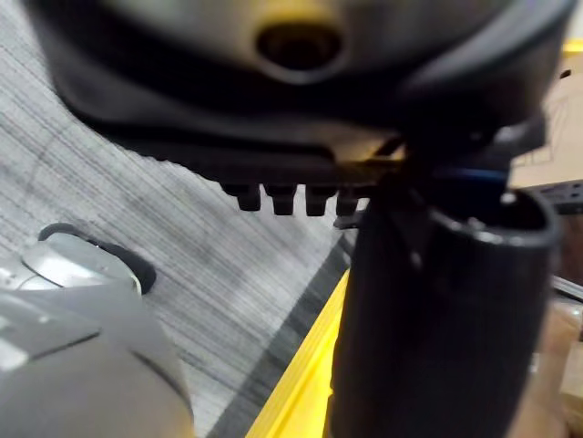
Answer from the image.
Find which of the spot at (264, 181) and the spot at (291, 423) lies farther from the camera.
The spot at (291, 423) lies farther out.
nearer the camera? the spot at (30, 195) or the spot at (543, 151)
Going with the spot at (30, 195).
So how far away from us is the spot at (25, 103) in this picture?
Its depth is about 18.2 in.
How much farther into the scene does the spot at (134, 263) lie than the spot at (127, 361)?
About 15.6 in further away.
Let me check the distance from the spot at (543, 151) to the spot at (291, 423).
29.4 in
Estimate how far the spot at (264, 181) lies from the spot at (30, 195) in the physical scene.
24.1 in or so.
